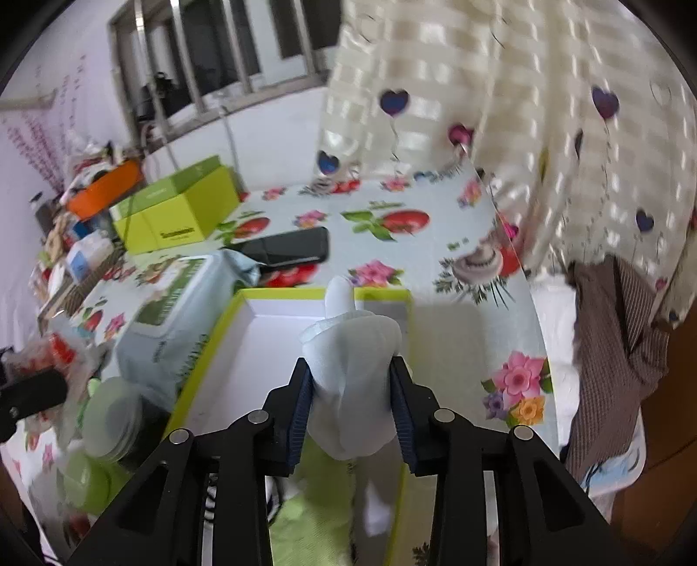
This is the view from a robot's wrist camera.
Query: The surface at 282,474: more than 3cm from the lens or not?
Result: yes
Query: What's the range from the camera to the surface at 221,202? In cm, please.
Result: 45.6
Query: What's the depth of the surface at 522,375 in this frame? In cm, please.
Result: 14.7
Query: Could you estimate how far the surface at 186,108 is from the camera? In cm, please.
Result: 43.5
Query: Does the surface at 316,256 lie farther from the camera than the surface at 326,341?
Result: yes
Query: Now find how far the surface at 221,202 is from the surface at 186,108. In cm, please.
Result: 30.5
Query: The surface at 494,305 — depth? In cm, please.
Result: 19.8
